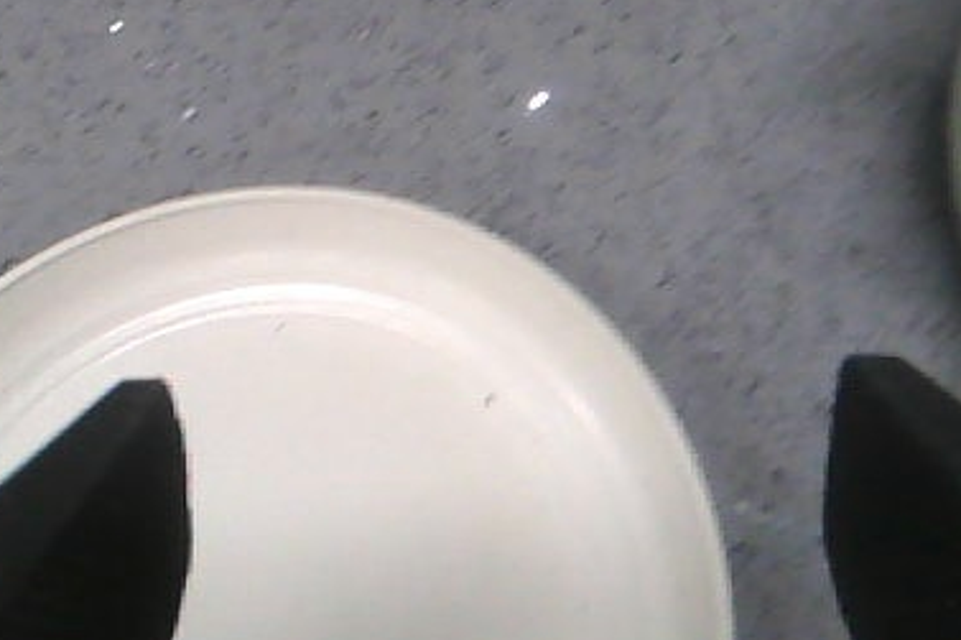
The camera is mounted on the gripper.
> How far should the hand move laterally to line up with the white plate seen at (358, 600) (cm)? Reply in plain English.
Measured sideways from the fingers, the position of the white plate seen at (358, 600) is 3 cm to the left.
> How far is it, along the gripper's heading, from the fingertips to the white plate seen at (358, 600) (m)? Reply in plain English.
In the pointing direction, the distance still to close between the jaws and the white plate seen at (358, 600) is 0.13 m.
